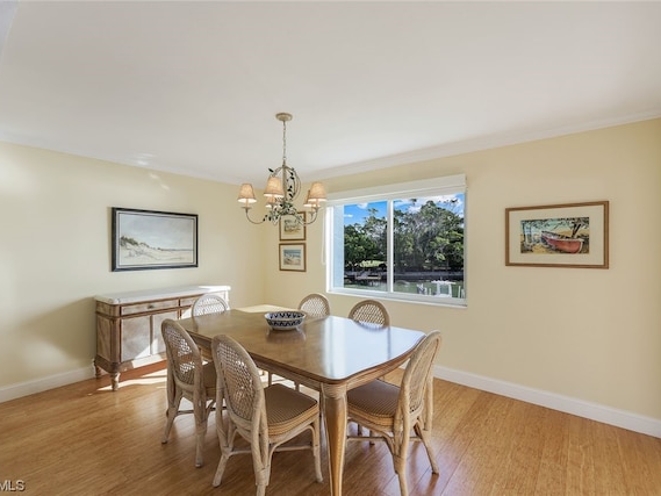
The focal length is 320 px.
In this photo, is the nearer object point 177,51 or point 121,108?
point 177,51

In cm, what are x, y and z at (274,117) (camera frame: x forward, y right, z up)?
(260, -46, 105)

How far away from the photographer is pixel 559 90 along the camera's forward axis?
7.32 feet

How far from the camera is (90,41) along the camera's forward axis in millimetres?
1613

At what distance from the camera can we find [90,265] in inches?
135

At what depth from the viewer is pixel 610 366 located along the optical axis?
273 cm

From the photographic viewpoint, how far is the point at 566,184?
9.53 ft

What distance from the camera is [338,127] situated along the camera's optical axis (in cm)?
283

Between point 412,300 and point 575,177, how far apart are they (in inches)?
77.3

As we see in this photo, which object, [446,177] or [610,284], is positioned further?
[446,177]

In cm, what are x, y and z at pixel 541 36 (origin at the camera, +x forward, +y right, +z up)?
(167, 106, 107)

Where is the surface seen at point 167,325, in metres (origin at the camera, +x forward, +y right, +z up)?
(2.12, -1.09, -0.52)

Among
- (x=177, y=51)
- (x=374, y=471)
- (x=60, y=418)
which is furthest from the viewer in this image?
(x=60, y=418)

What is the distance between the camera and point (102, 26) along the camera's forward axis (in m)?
1.51

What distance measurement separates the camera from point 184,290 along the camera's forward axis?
381 cm

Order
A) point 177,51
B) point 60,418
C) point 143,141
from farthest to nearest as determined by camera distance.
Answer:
point 143,141
point 60,418
point 177,51

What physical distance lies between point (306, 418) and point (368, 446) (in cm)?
74

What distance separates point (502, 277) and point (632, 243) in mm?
976

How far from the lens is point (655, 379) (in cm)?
257

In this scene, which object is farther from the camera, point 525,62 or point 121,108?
point 121,108

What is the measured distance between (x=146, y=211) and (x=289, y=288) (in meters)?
2.25

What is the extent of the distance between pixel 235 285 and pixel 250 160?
2.00 m

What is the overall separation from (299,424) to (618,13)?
2603 millimetres
